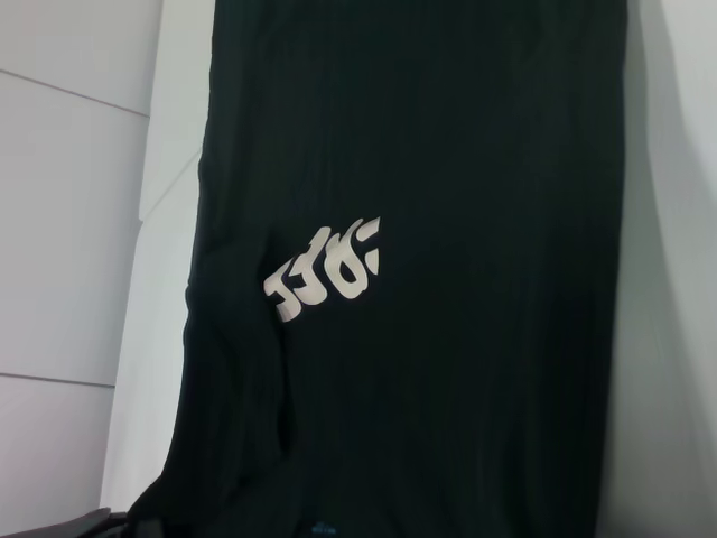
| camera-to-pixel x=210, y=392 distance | 0.490 meters |
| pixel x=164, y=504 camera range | 0.483 meters |
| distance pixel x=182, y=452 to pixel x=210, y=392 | 0.048 meters |
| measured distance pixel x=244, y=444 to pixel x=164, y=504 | 0.091 meters |
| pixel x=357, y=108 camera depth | 0.414 meters |
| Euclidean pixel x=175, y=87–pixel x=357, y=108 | 0.530 meters |
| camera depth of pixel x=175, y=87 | 0.869 meters |
